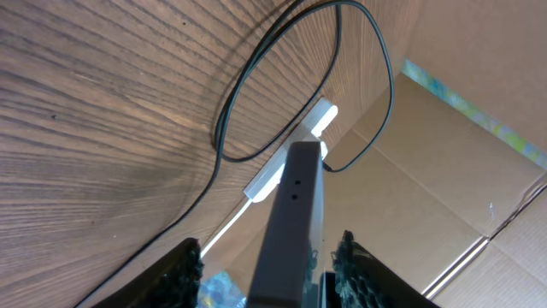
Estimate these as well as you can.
The spot at pixel column 504, row 88: less than 20 centimetres from camera?
(1) Yes (2) No
Answer: (2)
The spot at pixel column 478, row 53: less than 30 centimetres from camera?
(1) Yes (2) No
Answer: (2)
The spot at pixel column 255, row 55: less than 9.2 centimetres from camera?
(1) Yes (2) No
Answer: (2)
The spot at pixel column 266, row 158: less than 30 centimetres from camera?
(1) Yes (2) No
Answer: (2)
The spot at pixel column 228, row 290: less than 200 centimetres from camera?
(1) No (2) Yes
Answer: (2)
The spot at pixel column 467, row 172: less than 100 centimetres from camera?
(1) No (2) Yes
Answer: (2)
